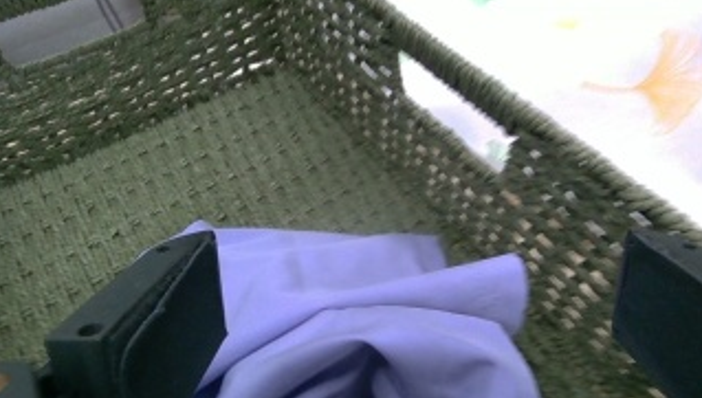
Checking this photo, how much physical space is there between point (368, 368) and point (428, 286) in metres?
0.044

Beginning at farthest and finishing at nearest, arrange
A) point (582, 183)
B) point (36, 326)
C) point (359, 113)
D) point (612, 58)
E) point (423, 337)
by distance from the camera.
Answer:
point (612, 58)
point (359, 113)
point (36, 326)
point (582, 183)
point (423, 337)

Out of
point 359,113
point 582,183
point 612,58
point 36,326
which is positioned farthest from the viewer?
point 612,58

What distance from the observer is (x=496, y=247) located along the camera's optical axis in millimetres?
248

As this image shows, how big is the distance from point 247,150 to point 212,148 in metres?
0.024

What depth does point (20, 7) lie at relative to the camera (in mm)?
265

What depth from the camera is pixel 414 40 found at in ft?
0.733

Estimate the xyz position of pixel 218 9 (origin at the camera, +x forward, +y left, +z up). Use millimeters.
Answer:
(326, 87, 125)

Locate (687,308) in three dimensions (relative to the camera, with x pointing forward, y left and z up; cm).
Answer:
(7.3, -5.4, -1.8)

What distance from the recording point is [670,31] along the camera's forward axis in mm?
418

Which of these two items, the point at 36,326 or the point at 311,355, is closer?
the point at 311,355

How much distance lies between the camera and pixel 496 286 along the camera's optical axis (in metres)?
0.165

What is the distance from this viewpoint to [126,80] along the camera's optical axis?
31.7 cm

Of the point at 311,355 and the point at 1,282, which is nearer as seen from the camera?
the point at 311,355

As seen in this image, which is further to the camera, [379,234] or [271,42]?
[271,42]

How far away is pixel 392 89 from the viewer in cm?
26.3

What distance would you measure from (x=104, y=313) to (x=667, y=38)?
19.38 inches

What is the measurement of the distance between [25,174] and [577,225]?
32.7 centimetres

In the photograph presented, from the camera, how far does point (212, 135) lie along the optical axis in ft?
1.103

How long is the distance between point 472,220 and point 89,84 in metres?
0.247

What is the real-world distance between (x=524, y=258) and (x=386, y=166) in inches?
4.48

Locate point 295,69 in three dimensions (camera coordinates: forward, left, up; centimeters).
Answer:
(36.8, 4.1, 9.7)

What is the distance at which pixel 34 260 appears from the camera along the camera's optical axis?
27.9 centimetres
